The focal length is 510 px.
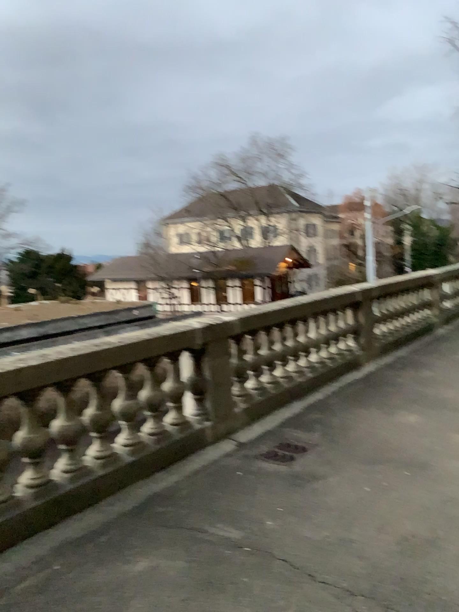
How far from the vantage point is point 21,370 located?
9.96ft

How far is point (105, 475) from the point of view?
3521 mm

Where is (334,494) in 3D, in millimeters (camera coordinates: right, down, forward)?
(698, 1285, 3324)

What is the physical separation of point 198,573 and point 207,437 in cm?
182

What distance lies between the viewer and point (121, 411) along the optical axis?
369 cm

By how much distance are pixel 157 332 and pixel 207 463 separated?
1.15m

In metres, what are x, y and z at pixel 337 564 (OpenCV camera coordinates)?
(0.55, 1.34, 2.56)

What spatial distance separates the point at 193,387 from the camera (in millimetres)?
4320

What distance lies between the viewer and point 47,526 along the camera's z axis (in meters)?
3.18

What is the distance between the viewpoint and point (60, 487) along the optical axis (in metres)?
3.30

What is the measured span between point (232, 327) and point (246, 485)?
1435 mm

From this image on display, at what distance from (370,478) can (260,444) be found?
1.17 meters

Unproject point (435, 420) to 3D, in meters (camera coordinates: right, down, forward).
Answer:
(1.87, 1.10, 4.59)

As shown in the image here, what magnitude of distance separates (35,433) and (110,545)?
0.82 meters

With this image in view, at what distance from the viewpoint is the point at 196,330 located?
422cm

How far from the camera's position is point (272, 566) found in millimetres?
2592

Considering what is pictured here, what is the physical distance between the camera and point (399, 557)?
101 inches
